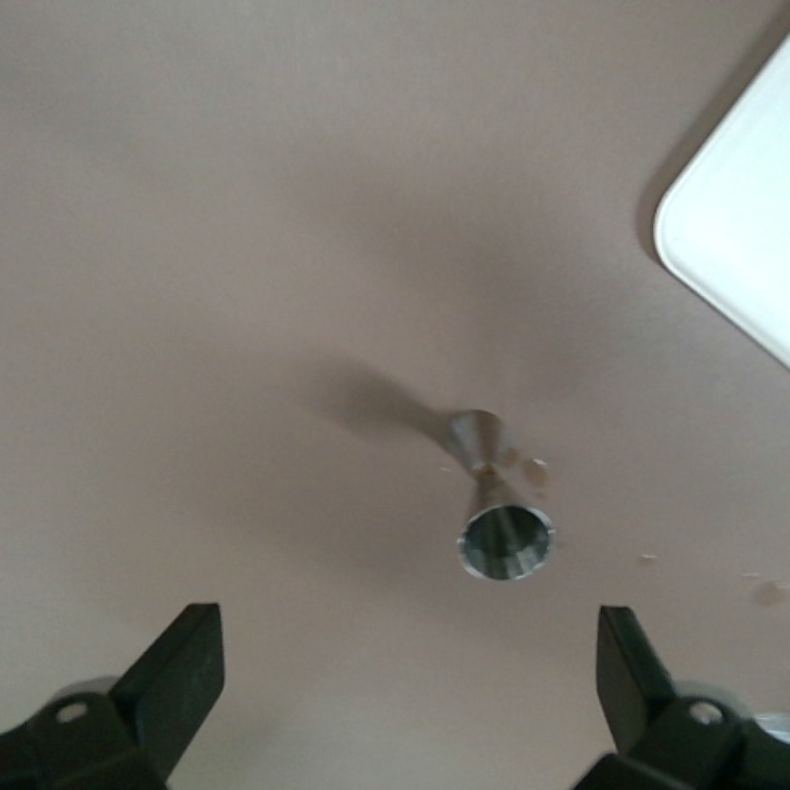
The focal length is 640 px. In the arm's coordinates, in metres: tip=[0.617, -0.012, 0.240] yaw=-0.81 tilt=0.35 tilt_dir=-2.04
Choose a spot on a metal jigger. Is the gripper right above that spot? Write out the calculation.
Metal jigger: at (507, 539)
Spot straight below the gripper: (381, 343)
Offset right in the picture ≈ 0.059 m
Offset up in the picture ≈ -0.082 m
Picture right, in the arm's axes = (cos(yaw), sin(yaw)) = (cos(-0.81), sin(-0.81)) = (0.689, -0.724)
Picture up, in the arm's axes = (-sin(yaw), cos(yaw)) = (0.724, 0.689)
Move = offset right · picture right + offset up · picture up = 0.059 · (0.689, -0.724) + (-0.082) · (0.724, 0.689) = (-0.019, -0.099) m
Goal = tip + move = (0.617, -0.012) + (-0.019, -0.099) = (0.598, -0.111) m
Length of the move = √((-0.019)² + (-0.099)²) = 0.101 m
Lined up (within 0.02 m)? 0.101 ≥ 0.02, so no
